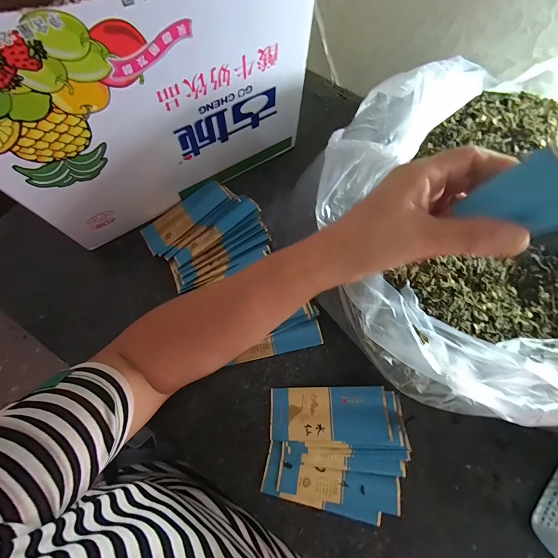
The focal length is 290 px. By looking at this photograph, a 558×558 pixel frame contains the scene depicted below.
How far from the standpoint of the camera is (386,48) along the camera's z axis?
41.8 cm

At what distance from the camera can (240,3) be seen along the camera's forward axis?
249 millimetres

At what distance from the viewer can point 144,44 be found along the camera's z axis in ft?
0.76

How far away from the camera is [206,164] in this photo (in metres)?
0.39

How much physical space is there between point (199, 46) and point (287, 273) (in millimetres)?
221

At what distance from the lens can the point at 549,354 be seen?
25.0 centimetres

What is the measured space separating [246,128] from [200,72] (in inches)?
3.98

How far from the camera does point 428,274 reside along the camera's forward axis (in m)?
0.27

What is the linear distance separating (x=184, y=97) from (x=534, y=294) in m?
0.40

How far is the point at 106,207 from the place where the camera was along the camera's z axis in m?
0.35

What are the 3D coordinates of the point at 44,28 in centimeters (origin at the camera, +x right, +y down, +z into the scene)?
(-15.6, -16.6, 19.1)

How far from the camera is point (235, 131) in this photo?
1.211 feet

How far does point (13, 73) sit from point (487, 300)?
437 mm

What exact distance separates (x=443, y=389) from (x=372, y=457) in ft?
0.41

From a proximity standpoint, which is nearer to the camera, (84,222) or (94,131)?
(94,131)

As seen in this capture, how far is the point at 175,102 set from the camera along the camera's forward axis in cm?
29.0

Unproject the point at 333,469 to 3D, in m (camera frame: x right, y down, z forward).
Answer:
(0.060, 0.208, 0.314)

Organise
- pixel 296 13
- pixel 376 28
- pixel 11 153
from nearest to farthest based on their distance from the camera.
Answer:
1. pixel 11 153
2. pixel 296 13
3. pixel 376 28

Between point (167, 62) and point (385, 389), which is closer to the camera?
point (167, 62)

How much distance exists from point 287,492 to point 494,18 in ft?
1.95

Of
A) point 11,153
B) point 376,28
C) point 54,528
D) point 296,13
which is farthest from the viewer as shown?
point 376,28

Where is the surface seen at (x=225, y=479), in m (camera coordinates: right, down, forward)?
(-0.059, 0.221, 0.318)

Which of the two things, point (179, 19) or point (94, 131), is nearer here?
point (179, 19)
